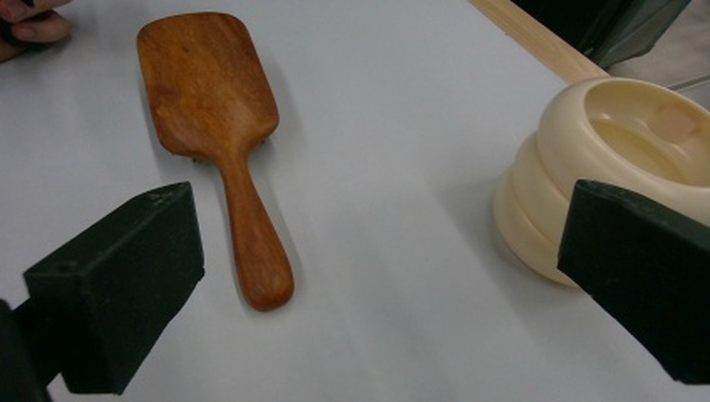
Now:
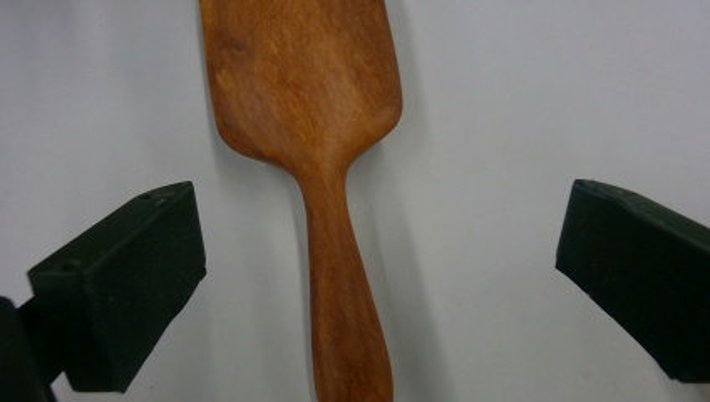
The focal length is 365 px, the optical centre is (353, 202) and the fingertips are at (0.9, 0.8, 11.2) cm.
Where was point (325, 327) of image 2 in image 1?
[241, 241]
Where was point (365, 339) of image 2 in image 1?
[269, 244]
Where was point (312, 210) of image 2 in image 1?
[226, 176]
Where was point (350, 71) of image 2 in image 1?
[241, 98]
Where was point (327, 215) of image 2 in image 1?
[236, 178]
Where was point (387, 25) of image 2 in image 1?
[263, 75]
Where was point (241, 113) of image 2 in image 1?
[175, 128]
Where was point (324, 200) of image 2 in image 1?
[233, 169]
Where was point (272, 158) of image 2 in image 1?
[196, 151]
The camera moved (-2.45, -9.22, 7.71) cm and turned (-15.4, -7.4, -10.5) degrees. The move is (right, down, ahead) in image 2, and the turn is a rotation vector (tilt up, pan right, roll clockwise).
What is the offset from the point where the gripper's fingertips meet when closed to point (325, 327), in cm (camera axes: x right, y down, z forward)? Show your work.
In image 1: (241, 241)
Lens distortion: small
Without the rotation = (241, 241) rotated by (15.4, 7.4, 10.5) degrees = (294, 126)
Parallax in y = 126 − 327 = -201 px
Pixels from centre = 126 − 202 = -76 px
Depth = (focal length × move down − pixels from centre × move ahead) ÷ parallax = (365 × (-9.22) − (-76) × 7.71) ÷ (-201) = (-3365.3 − (-585.96)) ÷ (-201) = -2779.34 ÷ (-201) = 13.8 cm
Right of the camera = (x − centre x) × depth ÷ focal length = (325 − 353) × 13.8 ÷ 365 = -1.1 cm
Down from the camera = (y − centre y) × depth ÷ focal length = (327 − 202) × 13.8 ÷ 365 = 4.7 cm
Offset = (right, down, depth) − fingertips = (-1.1, 4.7, 13.8) − (0.9, 0.8, 11.2) = (-2.0, 3.9, 2.6) cm
Between the fingers? no
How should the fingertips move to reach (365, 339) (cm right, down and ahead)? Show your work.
In image 1: (269, 244)
Lens distortion: small
Without the rotation = (269, 244) rotated by (15.4, 7.4, 10.5) degrees = (320, 134)
Parallax in y = 134 − 339 = -205 px
Pixels from centre = 134 − 202 = -68 px
Depth = (focal length × move down − pixels from centre × move ahead) ÷ parallax = (365 × (-9.22) − (-68) × 7.71) ÷ (-205) = (-3365.3 − (-524.28)) ÷ (-205) = -2841.02 ÷ (-205) = 13.9 cm
Right of the camera = (x − centre x) × depth ÷ focal length = (365 − 353) × 13.9 ÷ 365 = 0.5 cm
Down from the camera = (y − centre y) × depth ÷ focal length = (339 − 202) × 13.9 ÷ 365 = 5.2 cm
Offset = (right, down, depth) − fingertips = (0.5, 5.2, 13.9) − (0.9, 0.8, 11.2) = (-0.4, 4.4, 2.7) cm
Between the fingers? no
